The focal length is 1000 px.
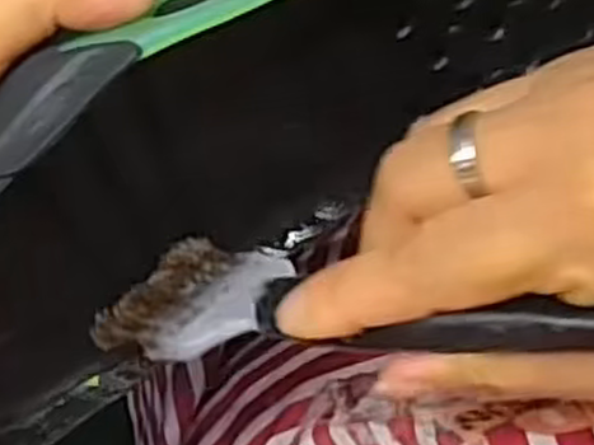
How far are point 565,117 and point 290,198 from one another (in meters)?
0.110

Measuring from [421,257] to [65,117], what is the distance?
88 millimetres

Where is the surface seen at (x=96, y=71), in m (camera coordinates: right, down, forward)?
(-0.047, -0.035, 0.231)

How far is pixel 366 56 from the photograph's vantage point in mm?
274

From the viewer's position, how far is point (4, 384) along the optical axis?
284 millimetres

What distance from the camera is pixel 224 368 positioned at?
1.420 ft

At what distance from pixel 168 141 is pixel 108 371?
76 mm

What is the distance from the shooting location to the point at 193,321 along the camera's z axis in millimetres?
269

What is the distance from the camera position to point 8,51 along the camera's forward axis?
0.229 meters

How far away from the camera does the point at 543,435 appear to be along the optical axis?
0.841 ft

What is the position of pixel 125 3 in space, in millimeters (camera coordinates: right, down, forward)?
(-40, -51, 234)

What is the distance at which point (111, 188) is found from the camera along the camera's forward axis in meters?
0.275

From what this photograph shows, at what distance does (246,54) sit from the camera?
256 mm

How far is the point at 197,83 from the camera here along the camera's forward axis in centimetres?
26.0

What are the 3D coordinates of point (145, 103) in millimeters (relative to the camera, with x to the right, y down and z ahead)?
(-39, -31, 259)

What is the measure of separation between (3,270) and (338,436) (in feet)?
0.425
